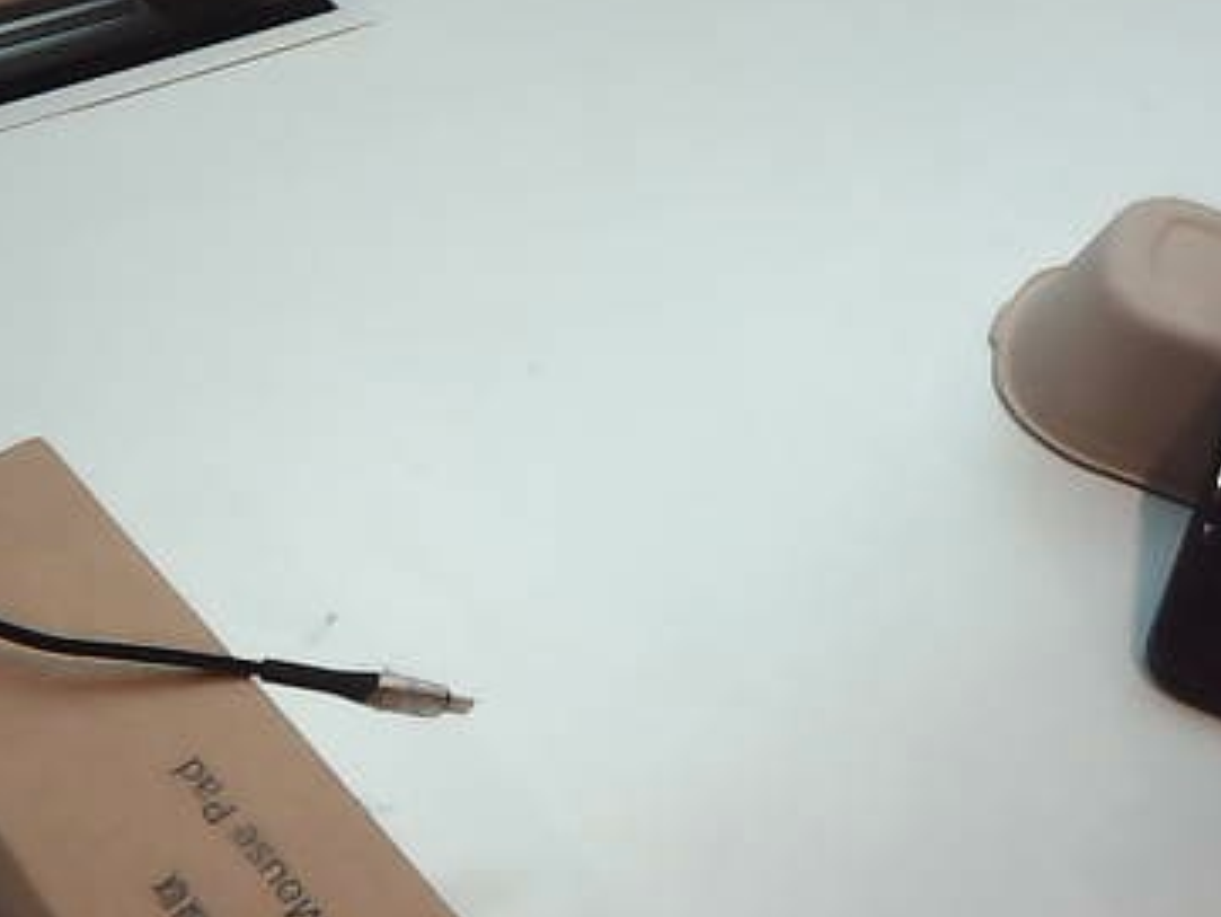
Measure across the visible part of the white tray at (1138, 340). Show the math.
Actual size ≈ 10.0 cm
Edge pixels: (1079, 466), (1168, 196)
Size in the image = √((1168 − 1079)² + (466 − 196)²) = 284 px
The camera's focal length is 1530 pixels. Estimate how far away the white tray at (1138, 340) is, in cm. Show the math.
Depth = focal length × actual size ÷ size in the image = 1530 × 10.0 ÷ 284 = 53.9 cm
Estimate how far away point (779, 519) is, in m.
0.483
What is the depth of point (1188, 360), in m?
0.492
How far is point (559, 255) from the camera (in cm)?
56.3
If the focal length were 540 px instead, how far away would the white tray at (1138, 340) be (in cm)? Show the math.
Depth = focal length × actual size ÷ size in the image = 540 × 10.0 ÷ 284 = 19.0 cm
